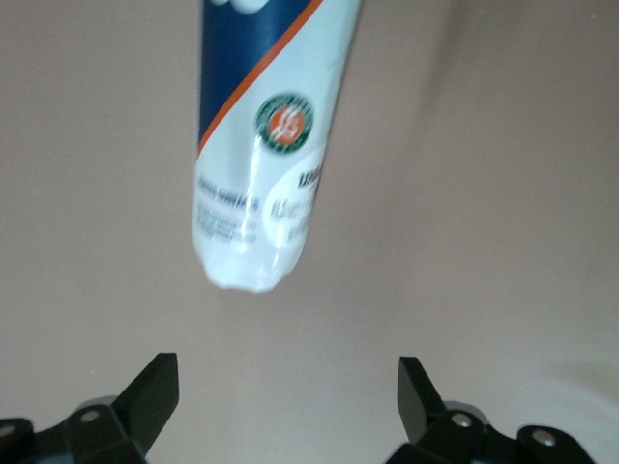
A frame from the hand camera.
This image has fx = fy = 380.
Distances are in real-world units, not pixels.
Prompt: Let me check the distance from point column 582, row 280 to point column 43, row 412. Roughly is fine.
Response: The direct distance between point column 582, row 280 and point column 43, row 412 works out to 24 inches.

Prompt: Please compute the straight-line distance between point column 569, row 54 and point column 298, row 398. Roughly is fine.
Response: The actual distance between point column 569, row 54 and point column 298, row 398 is close to 16 inches.

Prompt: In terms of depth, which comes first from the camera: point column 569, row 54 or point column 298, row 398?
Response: Between point column 298, row 398 and point column 569, row 54, the nearer to the camera turns out to be point column 569, row 54.

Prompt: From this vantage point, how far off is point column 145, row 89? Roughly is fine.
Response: The depth of point column 145, row 89 is 9 inches.

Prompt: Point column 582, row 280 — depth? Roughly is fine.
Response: From the lens, point column 582, row 280 is about 13 inches away.

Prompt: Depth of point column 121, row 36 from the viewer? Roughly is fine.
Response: Judging by eye, point column 121, row 36 is 9 inches from the camera.

